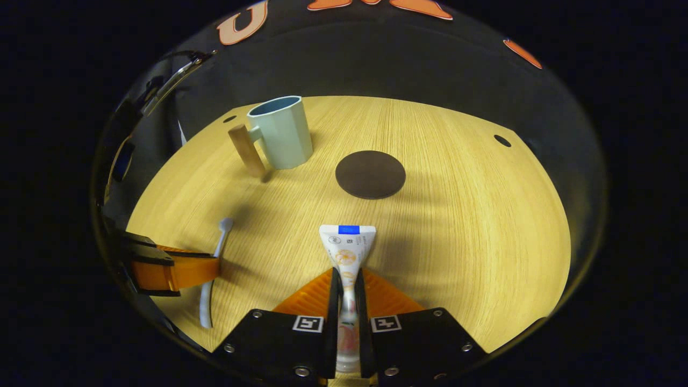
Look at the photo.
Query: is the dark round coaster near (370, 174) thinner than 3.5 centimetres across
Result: No.
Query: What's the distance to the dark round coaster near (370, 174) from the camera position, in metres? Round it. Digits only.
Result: 0.20
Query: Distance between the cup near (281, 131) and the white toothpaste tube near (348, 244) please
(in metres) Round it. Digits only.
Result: 0.16
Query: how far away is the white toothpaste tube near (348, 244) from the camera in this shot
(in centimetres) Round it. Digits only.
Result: 14
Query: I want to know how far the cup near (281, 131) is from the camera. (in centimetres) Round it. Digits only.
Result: 18
